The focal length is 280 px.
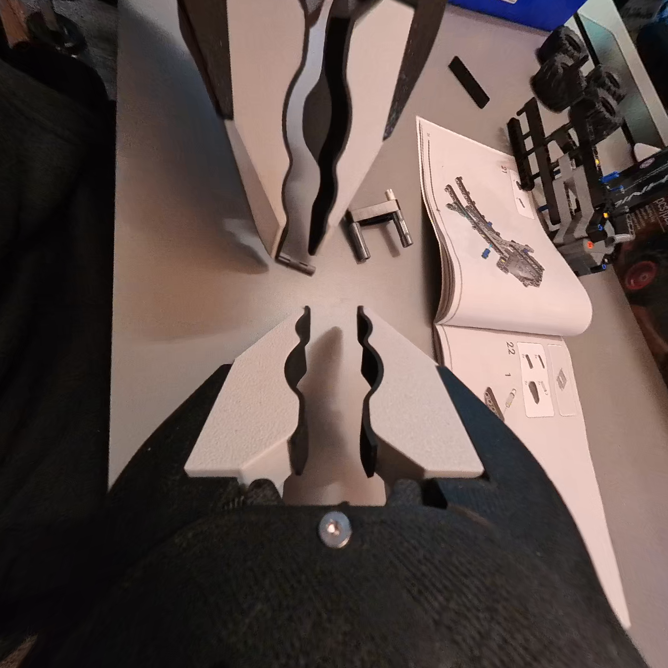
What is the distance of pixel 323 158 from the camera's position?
13.1 cm

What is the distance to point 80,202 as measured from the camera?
163 mm

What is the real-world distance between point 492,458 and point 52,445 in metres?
0.22

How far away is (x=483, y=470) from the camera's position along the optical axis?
0.06 m

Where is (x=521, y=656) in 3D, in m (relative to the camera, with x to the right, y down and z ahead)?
(0.025, 0.043, 0.037)

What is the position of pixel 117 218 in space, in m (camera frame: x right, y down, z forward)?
(-0.110, -0.059, 0.142)

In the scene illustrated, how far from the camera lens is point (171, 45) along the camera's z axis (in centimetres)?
17.8

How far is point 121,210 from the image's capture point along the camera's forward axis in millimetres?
144

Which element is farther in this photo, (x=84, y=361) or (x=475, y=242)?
(x=475, y=242)

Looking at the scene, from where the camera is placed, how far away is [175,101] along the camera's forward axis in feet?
0.56

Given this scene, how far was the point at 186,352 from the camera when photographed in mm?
138

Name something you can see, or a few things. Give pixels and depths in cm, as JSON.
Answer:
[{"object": "grey counter", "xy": [173, 289], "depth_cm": 14.3}, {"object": "flat black strip", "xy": [468, 86], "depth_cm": 27.8}, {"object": "open instruction booklet", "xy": [506, 260], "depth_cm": 20.5}, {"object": "small grey assembly", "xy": [376, 212], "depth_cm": 18.5}]

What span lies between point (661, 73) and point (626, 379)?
2300 mm

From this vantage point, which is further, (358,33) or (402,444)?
(358,33)

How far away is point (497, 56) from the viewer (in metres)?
0.32

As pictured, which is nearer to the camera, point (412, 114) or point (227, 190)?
point (227, 190)

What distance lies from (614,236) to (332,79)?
266 mm

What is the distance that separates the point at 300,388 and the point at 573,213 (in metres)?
0.29
